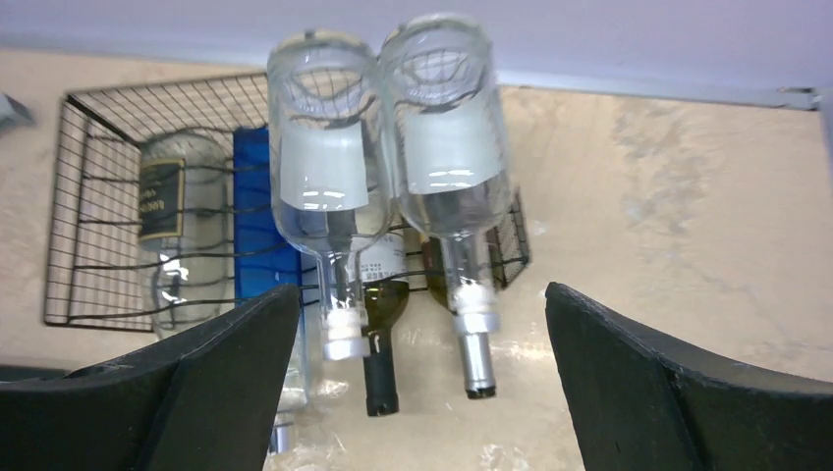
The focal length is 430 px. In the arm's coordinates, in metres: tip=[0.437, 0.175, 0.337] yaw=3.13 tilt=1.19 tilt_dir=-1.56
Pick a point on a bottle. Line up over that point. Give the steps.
Bottle: pixel (183, 218)
Spot straight below the gripper: (433, 379)
Gap right in the picture ≈ -0.232 m
Gap up in the picture ≈ 0.136 m
Picture right, in the arm's axes = (cos(yaw), sin(yaw)) = (cos(3.13), sin(3.13)) = (-1.000, 0.012)
Picture up, in the arm's axes = (-sin(yaw), cos(yaw)) = (-0.012, -1.000)
Move = gap right × picture right + gap up × picture up = -0.232 × (-1.000, 0.012) + 0.136 × (-0.012, -1.000) = (0.230, -0.139) m
New position = tip + move = (0.437, 0.175) + (0.230, -0.139) = (0.667, 0.036) m
Length of the move = √(0.230² + (-0.139)²) = 0.269 m
Lined up before moving (within 0.02 m)? 0.269 ≥ 0.02, so no
